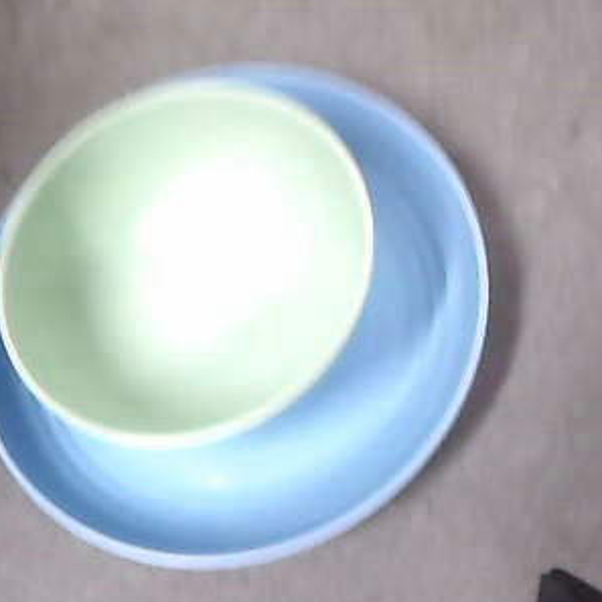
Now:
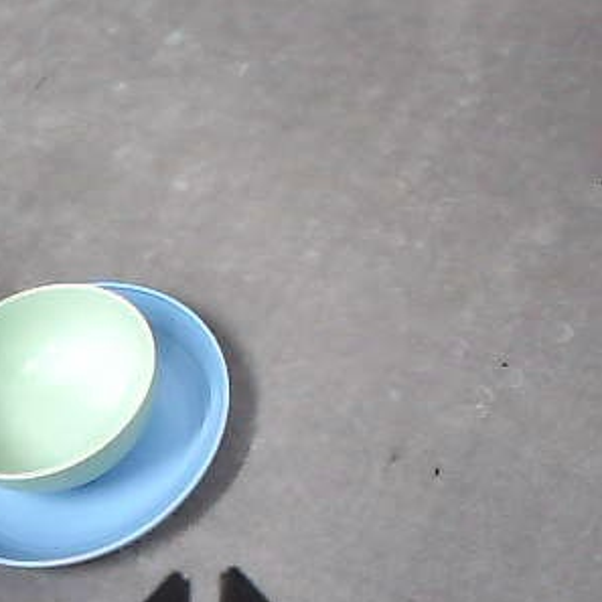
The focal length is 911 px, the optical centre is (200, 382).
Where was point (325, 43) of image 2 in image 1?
out of view
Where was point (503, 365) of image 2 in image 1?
[574, 130]
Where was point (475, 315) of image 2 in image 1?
[532, 49]
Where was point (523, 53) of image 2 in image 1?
out of view
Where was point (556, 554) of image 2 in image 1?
out of view
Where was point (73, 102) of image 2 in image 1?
out of view
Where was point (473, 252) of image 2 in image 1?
out of view
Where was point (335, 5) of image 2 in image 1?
out of view
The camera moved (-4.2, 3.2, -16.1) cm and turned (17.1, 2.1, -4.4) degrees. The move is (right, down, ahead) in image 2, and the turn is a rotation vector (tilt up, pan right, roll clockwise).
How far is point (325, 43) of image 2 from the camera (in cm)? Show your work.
Match in image 1: out of view, so can't triangulate
Estimated depth: about 73.1 cm
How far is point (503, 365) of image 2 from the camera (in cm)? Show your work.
Match in image 1: (574, 130)
Lens distortion: small
Corrected for the turn = (574, 130) rotated by (-17.1, -2.1, 4.4) degrees = (532, 436)
Disparity in y = 436 - 365 = 71 px
Pixels from centre = 436 - 382 = 54 px
Depth = (focal length * move down - pixels from centre * move ahead) / disparity = (911 * 3.2 - 54 * (-16.1)) / 71 = (2915.2 - (-869.4)) / 71 = 3784.6 / 71 = 53.3 cm
